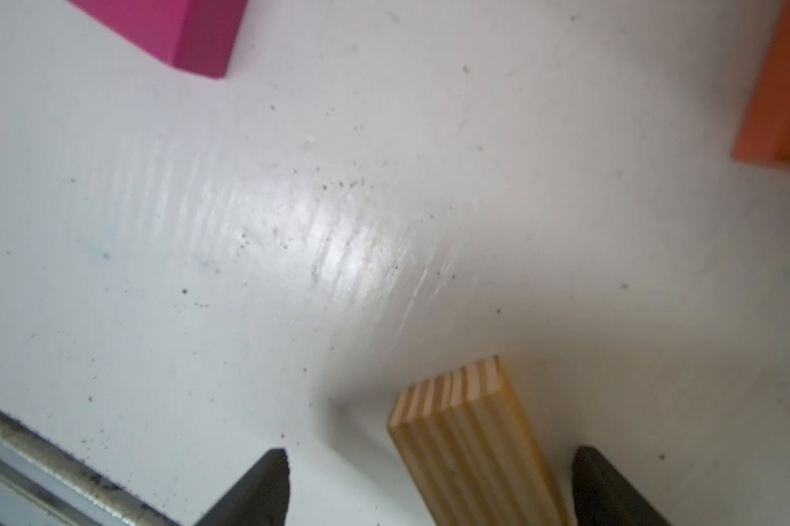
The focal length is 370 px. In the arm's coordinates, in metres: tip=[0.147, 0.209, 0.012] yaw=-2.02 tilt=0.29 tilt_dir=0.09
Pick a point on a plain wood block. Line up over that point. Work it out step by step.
Plain wood block: at (485, 470)
Where the gripper would land: (429, 473)
Error right in the image ≈ 0.014 m
Error up in the image ≈ 0.007 m
Image right, in the arm's axes = (cos(yaw), sin(yaw)) = (cos(-2.02), sin(-2.02)) = (-0.434, -0.901)
Image up, in the arm's axes = (-sin(yaw), cos(yaw)) = (0.901, -0.434)
Move = error right * image right + error up * image up = 0.014 * (-0.434, -0.901) + 0.007 * (0.901, -0.434) = (0.000, -0.016) m
New position = tip + move = (0.147, 0.209) + (0.000, -0.016) = (0.147, 0.193) m
Distance to move = sqrt(0.000^2 + (-0.016)^2) = 0.016 m
Already lined up (within 0.02 m)? 0.016 < 0.02, so yes
